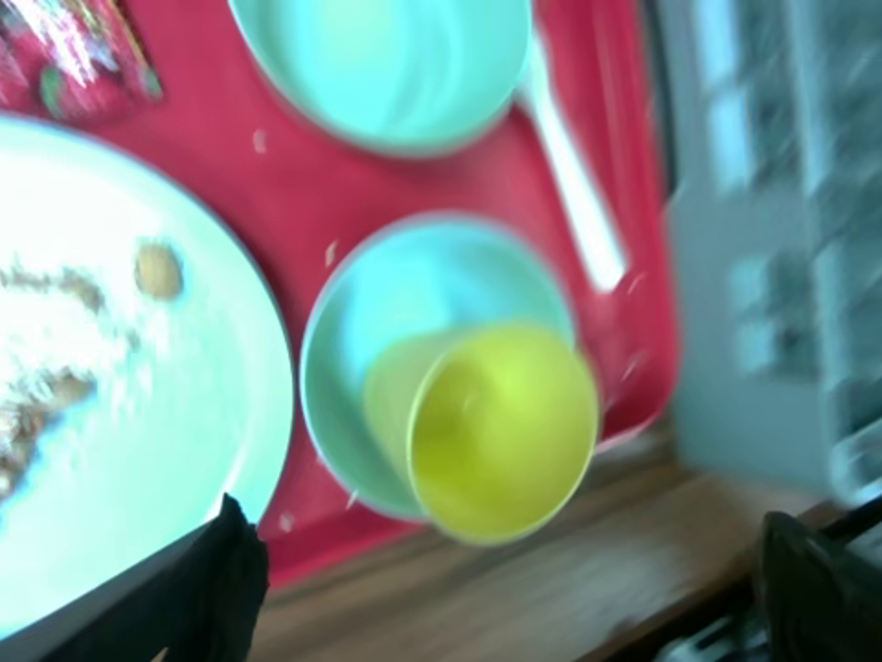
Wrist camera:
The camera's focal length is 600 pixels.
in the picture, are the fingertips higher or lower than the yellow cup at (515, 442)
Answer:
Lower.
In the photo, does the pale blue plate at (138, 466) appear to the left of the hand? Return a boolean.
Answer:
True
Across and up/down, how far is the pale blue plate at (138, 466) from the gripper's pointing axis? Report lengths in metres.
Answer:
0.137 m left, 0.069 m down.
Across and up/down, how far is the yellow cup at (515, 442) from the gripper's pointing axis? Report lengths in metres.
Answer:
0.003 m right, 0.071 m down.
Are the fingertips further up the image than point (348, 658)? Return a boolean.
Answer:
True.
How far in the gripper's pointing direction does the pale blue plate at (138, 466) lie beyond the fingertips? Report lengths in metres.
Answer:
Approx. 0.104 m.
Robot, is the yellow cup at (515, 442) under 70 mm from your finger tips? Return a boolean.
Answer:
False
